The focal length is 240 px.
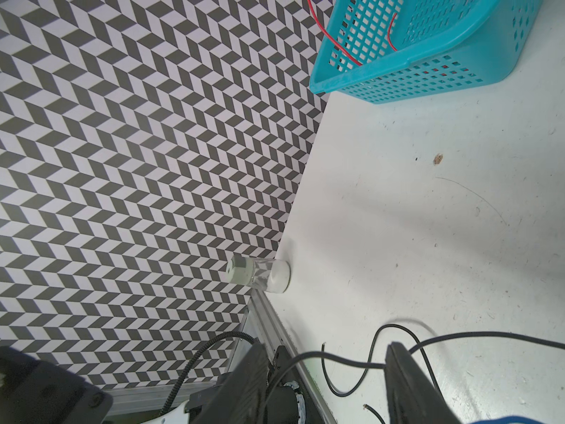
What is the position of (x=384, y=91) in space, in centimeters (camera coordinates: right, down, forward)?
(14.7, -16.1, 32.4)

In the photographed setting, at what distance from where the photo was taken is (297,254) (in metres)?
0.510

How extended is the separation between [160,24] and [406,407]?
59.2cm

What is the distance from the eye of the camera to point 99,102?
0.458 m

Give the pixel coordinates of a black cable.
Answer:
(310,354)

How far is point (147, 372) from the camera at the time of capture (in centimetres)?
62.5

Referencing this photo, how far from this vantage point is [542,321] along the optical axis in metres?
0.146

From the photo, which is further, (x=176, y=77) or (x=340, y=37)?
(x=176, y=77)

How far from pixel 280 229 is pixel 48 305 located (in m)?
0.479

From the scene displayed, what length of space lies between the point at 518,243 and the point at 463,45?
6.55 inches

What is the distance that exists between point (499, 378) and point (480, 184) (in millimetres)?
156

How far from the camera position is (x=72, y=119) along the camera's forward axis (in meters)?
0.453

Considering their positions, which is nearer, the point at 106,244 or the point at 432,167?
the point at 432,167

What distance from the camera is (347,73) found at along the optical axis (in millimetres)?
321

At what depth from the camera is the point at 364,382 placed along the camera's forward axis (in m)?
0.277

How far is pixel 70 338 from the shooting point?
1.774ft

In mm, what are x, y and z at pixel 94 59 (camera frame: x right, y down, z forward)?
(-306, -235, 442)
